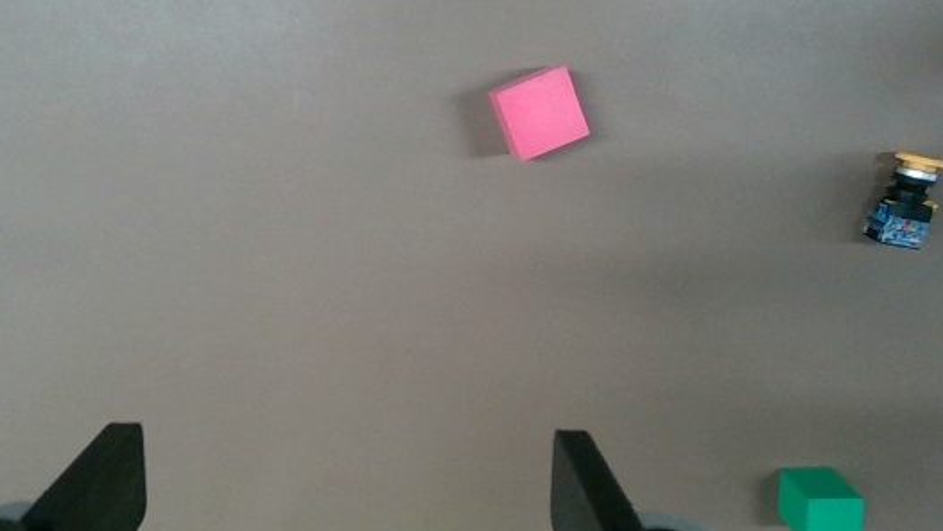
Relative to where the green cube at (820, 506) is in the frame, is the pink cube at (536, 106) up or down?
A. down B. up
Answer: B
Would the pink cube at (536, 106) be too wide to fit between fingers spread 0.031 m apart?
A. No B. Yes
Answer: B
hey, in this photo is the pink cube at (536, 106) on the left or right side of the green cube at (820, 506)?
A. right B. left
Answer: B
